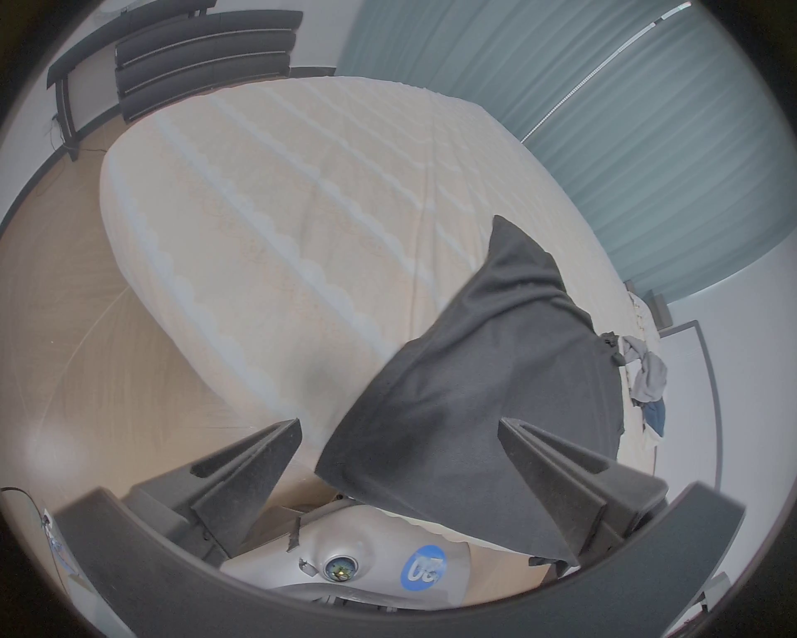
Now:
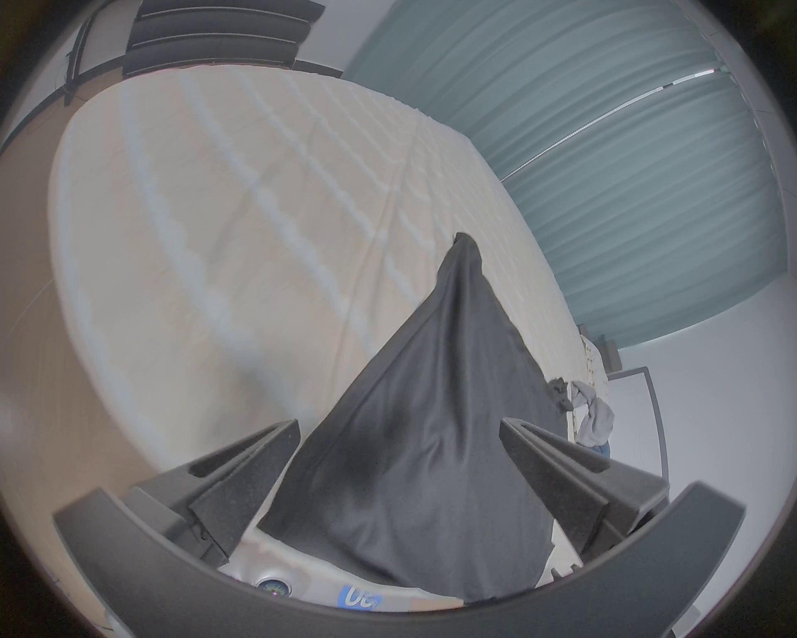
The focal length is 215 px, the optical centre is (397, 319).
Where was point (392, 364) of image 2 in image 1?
[458, 308]
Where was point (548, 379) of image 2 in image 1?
[599, 333]
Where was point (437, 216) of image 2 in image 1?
[470, 184]
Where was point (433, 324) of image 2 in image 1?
[486, 275]
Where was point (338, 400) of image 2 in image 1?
[420, 339]
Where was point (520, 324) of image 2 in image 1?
[564, 278]
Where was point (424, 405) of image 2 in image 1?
[489, 343]
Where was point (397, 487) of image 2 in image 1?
[475, 414]
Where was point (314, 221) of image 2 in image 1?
[373, 201]
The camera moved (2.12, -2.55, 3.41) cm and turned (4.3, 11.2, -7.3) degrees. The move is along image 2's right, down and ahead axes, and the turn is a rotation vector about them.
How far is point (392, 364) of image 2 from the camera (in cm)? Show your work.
Same point in image 1: (458, 308)
Lens distortion: small
With the camera's turn undone = (458, 308) rotated by (-4.3, -11.2, 7.3) degrees = (414, 329)
Parallax in y = 329 - 364 = -35 px
Pixels from centre = 329 - 319 = 10 px
Depth = (focal length × move down - pixels from centre × move ahead) / parallax = (215 × (-2.55) - 10 × 3.41) / (-35) = (-548.25 - 34.1) / (-35) = -582.35 / (-35) = 16.6 cm
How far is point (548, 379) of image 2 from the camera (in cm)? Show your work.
Same point in image 1: (599, 333)
Lens distortion: too large to triangulate
Depth ≈ 43.7 cm
